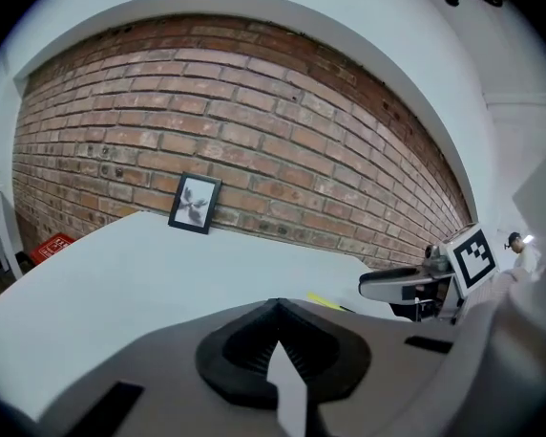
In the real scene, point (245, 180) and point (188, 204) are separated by 16.8 cm, point to point.
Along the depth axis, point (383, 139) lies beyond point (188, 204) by 8.3 cm.
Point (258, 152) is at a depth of 38.2 cm.
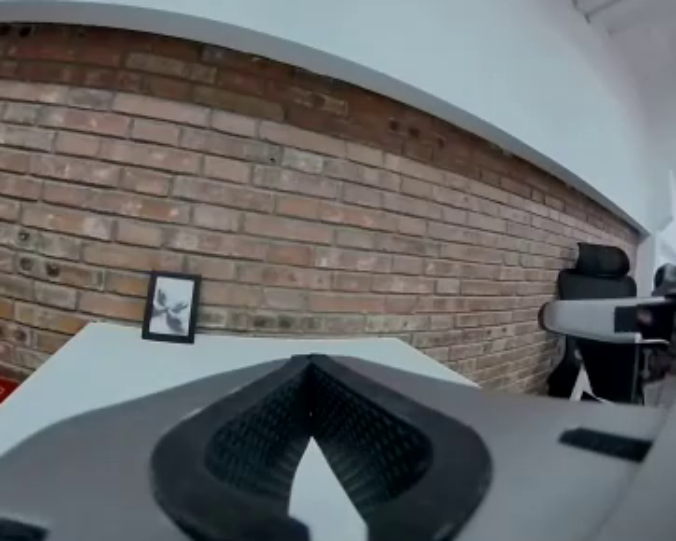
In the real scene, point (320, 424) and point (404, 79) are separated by 72.9 cm, point to point.
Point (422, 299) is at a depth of 88.1 cm.
